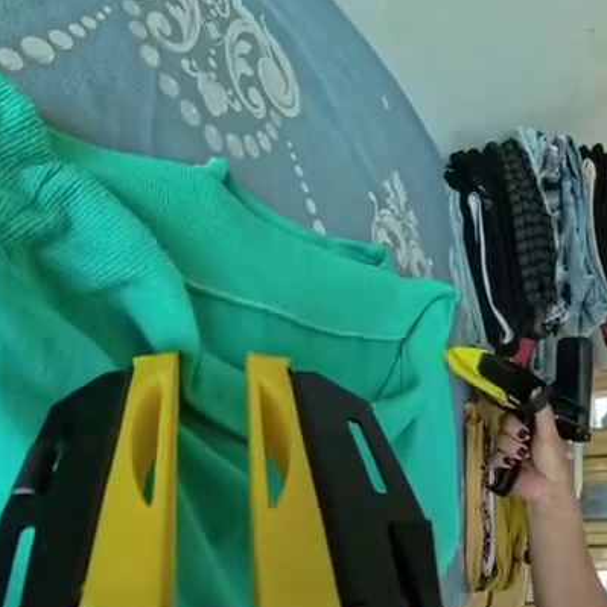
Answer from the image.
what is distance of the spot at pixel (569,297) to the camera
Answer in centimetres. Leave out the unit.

92.9

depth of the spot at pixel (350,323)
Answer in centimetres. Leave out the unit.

42.9

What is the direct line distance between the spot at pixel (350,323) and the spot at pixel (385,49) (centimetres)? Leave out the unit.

74.8

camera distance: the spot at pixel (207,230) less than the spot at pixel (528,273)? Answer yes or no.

yes

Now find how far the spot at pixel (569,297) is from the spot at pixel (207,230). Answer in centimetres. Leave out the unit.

95.0

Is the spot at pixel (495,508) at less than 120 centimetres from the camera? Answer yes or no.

yes

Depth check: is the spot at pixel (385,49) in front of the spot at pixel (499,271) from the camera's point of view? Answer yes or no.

yes

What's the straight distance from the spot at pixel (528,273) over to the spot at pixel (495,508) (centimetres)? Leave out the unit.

53.3

